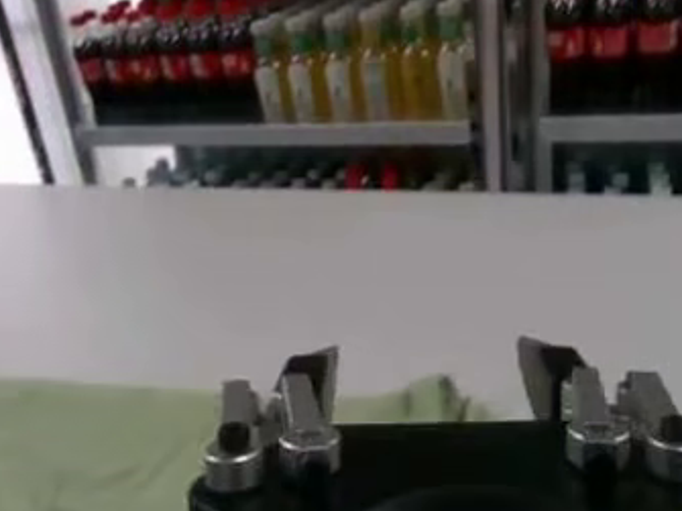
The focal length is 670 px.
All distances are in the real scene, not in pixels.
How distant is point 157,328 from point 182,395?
0.298ft

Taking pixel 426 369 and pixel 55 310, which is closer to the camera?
pixel 426 369

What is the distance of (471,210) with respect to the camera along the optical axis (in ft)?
1.909

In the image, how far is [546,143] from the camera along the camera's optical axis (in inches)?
42.38

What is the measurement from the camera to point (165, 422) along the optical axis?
0.373 m

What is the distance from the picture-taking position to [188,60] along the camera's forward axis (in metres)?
1.300

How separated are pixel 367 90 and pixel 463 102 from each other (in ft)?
0.577

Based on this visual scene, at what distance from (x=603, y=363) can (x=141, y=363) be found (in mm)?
280

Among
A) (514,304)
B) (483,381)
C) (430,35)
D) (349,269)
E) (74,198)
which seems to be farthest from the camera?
(430,35)

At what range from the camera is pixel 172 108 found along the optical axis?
137.8 cm

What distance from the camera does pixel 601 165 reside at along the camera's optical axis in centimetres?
121.4

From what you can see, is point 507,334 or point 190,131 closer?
point 507,334

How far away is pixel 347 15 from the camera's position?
1.171m

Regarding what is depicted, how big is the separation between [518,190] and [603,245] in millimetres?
570

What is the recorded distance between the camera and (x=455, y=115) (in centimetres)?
111.9

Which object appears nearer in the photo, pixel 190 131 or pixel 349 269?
pixel 349 269

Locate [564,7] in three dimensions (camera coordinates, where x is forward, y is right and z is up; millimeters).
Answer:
(979, 347, 385)

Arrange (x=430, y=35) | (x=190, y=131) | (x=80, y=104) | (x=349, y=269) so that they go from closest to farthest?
(x=349, y=269) < (x=430, y=35) < (x=190, y=131) < (x=80, y=104)

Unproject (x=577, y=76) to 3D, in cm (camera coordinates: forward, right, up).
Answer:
(102.2, 38.0, 28.8)

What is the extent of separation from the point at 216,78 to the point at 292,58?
6.57 inches

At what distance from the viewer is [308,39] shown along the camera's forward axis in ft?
3.938

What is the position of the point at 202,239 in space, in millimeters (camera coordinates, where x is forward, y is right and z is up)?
(613, -121, 16)

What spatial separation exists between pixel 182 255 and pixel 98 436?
0.775 ft
